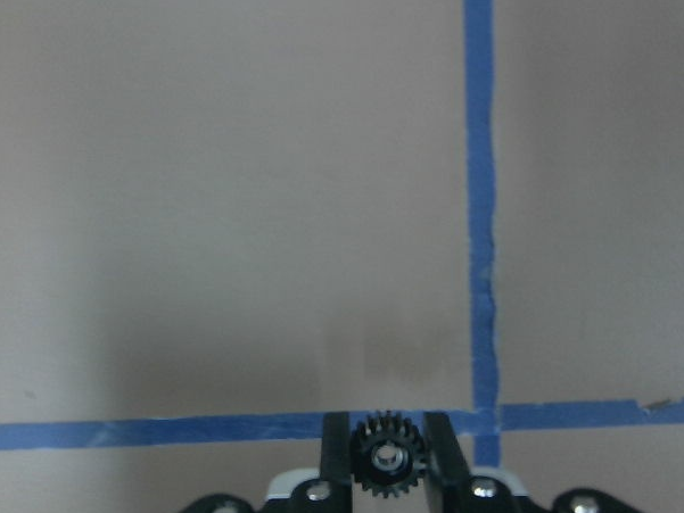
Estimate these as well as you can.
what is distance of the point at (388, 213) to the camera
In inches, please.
7.2 inches
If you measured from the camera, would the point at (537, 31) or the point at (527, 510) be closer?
The point at (527, 510)
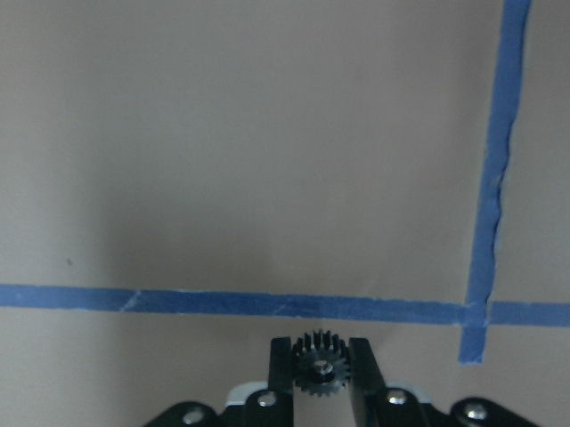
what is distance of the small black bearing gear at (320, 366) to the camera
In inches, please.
5.5 inches
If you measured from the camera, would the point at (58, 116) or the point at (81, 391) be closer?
The point at (58, 116)
